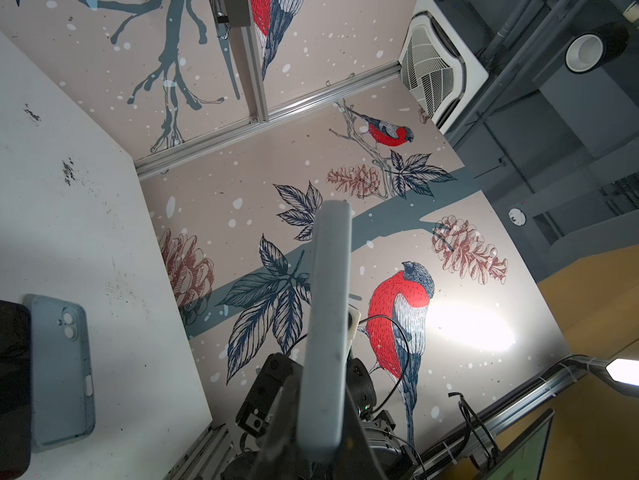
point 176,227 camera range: 79.4 centimeters
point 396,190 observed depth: 84.4 centimeters
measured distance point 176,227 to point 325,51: 66.0 centimeters
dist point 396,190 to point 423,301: 31.9 centimeters
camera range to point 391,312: 75.7 centimeters
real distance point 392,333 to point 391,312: 5.1 centimeters
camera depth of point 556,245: 191.8 centimeters
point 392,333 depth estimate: 74.6 centimeters
